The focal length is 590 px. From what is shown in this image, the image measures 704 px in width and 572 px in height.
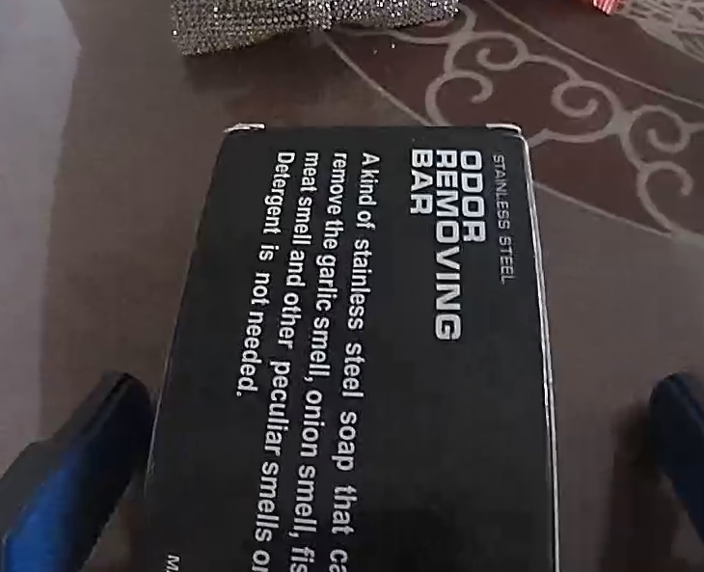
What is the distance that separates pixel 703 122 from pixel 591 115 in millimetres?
43

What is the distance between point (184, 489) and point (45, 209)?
11.7 centimetres

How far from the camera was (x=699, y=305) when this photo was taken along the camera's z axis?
0.14 meters

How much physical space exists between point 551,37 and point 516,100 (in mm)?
39

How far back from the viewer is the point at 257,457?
9.8cm

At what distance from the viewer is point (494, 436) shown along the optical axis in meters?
0.10

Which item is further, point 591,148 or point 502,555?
point 591,148

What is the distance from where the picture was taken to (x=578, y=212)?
0.16 meters

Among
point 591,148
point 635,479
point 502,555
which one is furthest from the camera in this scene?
point 591,148

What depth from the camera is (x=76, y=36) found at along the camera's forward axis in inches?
8.33

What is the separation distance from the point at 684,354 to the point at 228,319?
4.44 inches

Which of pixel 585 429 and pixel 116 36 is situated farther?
pixel 116 36

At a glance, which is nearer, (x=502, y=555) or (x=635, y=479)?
(x=502, y=555)

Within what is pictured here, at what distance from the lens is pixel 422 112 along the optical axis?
0.18m

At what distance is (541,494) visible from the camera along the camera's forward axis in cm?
9.1

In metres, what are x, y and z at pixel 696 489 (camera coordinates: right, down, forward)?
(0.065, 0.042, 0.096)

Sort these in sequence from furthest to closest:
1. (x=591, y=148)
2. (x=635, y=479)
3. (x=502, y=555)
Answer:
1. (x=591, y=148)
2. (x=635, y=479)
3. (x=502, y=555)

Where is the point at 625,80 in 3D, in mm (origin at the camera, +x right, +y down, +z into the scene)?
(96, -70, 183)

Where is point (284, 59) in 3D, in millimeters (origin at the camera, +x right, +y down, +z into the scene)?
(-24, -78, 195)

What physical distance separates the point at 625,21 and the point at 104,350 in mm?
216

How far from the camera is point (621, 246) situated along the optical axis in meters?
0.15

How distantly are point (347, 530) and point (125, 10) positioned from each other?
0.717 feet

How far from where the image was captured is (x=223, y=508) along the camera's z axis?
0.09 meters
